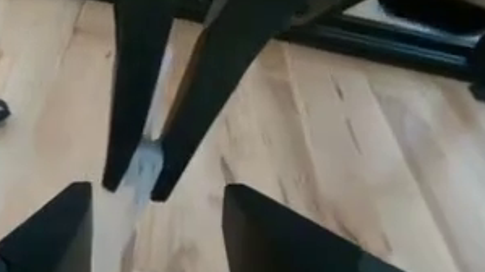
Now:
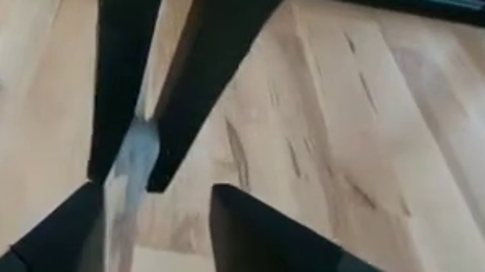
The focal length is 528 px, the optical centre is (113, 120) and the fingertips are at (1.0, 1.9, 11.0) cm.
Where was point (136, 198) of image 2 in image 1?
[140, 208]
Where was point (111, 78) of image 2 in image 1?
[125, 102]
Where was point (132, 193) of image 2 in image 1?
[138, 204]
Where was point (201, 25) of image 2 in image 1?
[197, 61]
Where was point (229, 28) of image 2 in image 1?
[218, 65]
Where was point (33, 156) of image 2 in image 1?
[40, 184]
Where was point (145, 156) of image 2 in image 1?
[150, 169]
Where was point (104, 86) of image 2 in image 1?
[119, 109]
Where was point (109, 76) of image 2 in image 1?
[124, 101]
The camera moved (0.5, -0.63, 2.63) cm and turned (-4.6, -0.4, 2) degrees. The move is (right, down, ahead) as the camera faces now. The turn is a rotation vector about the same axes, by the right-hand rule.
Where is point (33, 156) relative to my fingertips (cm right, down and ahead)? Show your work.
Same point in image 1: (40, 184)
Lens distortion: small
With the camera's turn undone = (40, 184) rotated by (4.6, 0.4, -2) degrees = (46, 144)
Shift in x = 46 - 33 = 13 px
Pixels from centre = 46 - 113 = -67 px
Depth = (focal length * move right - pixels from centre * move ahead) / shift = (528 * 0.5 - (-67) * 2.63) / 13 = (264 - (-176.21)) / 13 = 440.21 / 13 = 33.9 cm
Right of the camera = (x - centre x) * depth / focal length = (33 - 113) * 33.9 / 528 = -5.1 cm
Down from the camera = (y - centre y) * depth / focal length = (156 - 120) * 33.9 / 528 = 2.3 cm
From the fingertips = (right, down, depth) - fingertips = (-5.1, 2.3, 33.9) - (1.0, 1.9, 11.0) = (-6.1, 0.4, 22.9) cm
If I closed now, would that point be between the fingertips? no
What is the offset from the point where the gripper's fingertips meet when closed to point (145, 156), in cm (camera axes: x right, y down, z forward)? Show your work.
Same point in image 1: (150, 169)
Lens distortion: small
With the camera's turn undone = (150, 169) rotated by (4.6, 0.4, -2) degrees = (154, 125)
Shift in y = 125 - 156 = -31 px
Pixels from centre = 125 - 120 = 5 px
Depth = (focal length * move down - pixels from centre * move ahead) / shift = (528 * (-0.63) - 5 * 2.63) / (-31) = (-332.64 - 13.15) / (-31) = -345.79 / (-31) = 11.2 cm
Right of the camera = (x - centre x) * depth / focal length = (145 - 113) * 11.2 / 528 = 0.7 cm
Down from the camera = (y - centre y) * depth / focal length = (156 - 120) * 11.2 / 528 = 0.8 cm
From the fingertips = (right, down, depth) - fingertips = (0.7, 0.8, 11.2) - (1.0, 1.9, 11.0) = (-0.3, -1.1, 0.2) cm
If I closed now, would that point be between the fingertips? maybe
